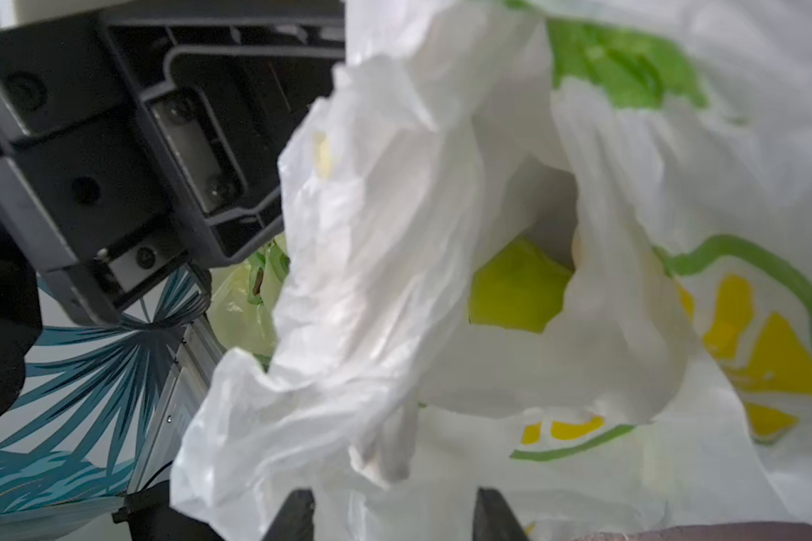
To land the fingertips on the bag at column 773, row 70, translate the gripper 0.044 meters to the right, 0.079 meters up and 0.005 meters back.
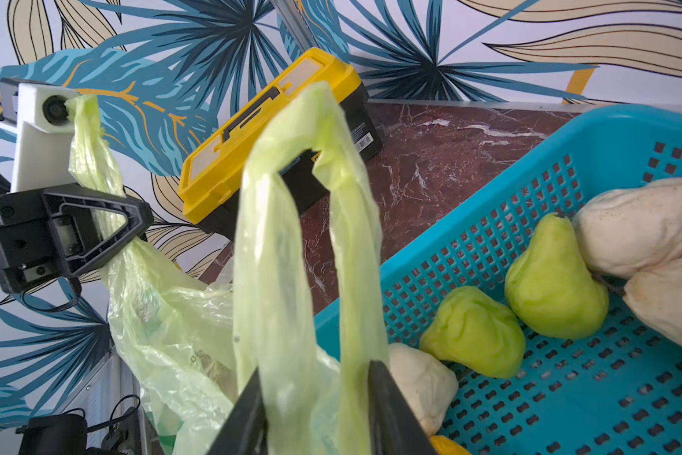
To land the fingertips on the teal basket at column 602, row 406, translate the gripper 0.213 meters to the right, 0.137 meters down and 0.077 meters forward.
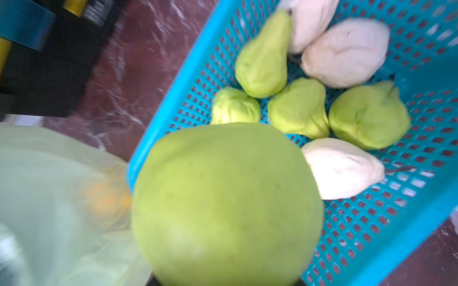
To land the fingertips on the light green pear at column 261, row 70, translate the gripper 0.043 meters to the right, 0.071 meters up and 0.152 meters forward.
